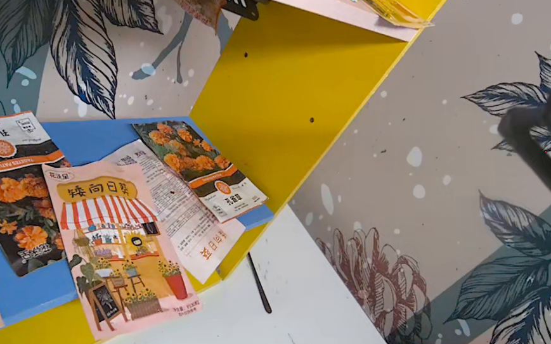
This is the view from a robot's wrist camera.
[INFO] estimated depth of the surface at [439, 342]: 82.3 centimetres.
[INFO] d(the surface at [64, 155], the surface at [439, 342]): 72.0 centimetres.
[INFO] depth at the surface at [392, 34]: 43.7 centimetres.
[INFO] camera depth of the surface at [64, 155]: 42.5 centimetres.
[INFO] depth to the surface at [434, 120]: 84.1 centimetres.
[INFO] distant one of the surface at [224, 203], the surface at [390, 191]: The surface at [390, 191].
